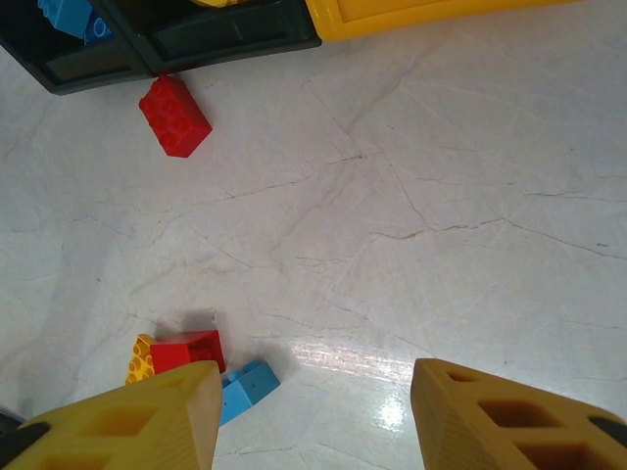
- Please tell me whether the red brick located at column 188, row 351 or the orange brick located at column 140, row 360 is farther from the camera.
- the orange brick
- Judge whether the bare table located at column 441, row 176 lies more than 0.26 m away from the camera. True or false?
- false
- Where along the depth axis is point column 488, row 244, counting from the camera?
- 0.195 m
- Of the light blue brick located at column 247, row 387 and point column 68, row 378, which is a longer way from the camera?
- point column 68, row 378
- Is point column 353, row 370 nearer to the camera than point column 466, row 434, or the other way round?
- point column 466, row 434
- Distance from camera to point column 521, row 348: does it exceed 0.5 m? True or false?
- false
